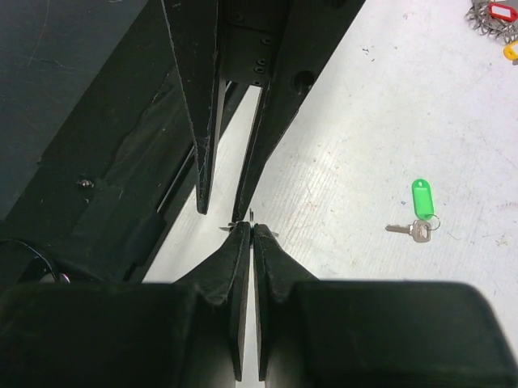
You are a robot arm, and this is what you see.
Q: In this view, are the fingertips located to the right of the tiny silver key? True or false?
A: False.
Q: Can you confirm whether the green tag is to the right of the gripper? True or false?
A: True.
